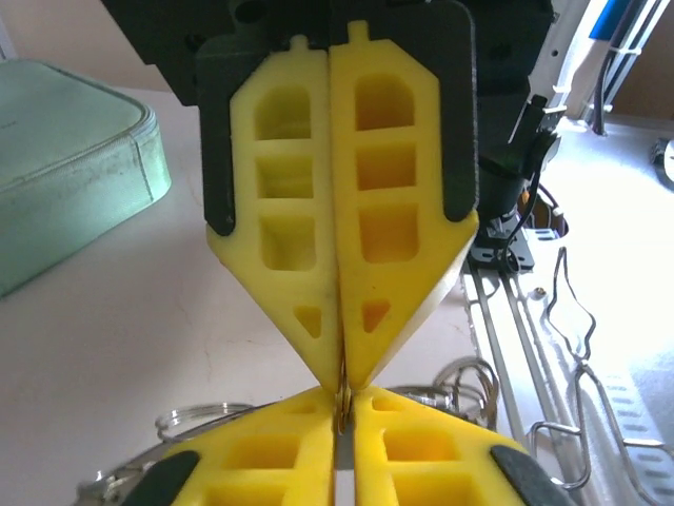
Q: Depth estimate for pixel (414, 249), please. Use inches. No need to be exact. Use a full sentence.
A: Seen from the camera, pixel (414, 249) lies at a depth of 3 in.
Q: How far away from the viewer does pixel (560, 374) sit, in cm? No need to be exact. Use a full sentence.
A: Seen from the camera, pixel (560, 374) lies at a depth of 34 cm.
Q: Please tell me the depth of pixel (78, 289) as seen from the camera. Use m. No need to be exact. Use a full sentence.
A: The distance from the camera to pixel (78, 289) is 0.36 m.
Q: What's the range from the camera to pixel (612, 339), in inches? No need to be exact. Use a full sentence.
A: The camera is separated from pixel (612, 339) by 15 in.
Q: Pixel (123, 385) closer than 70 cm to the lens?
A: Yes.
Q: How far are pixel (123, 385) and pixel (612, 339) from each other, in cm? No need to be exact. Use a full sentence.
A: The distance from pixel (123, 385) to pixel (612, 339) is 42 cm.
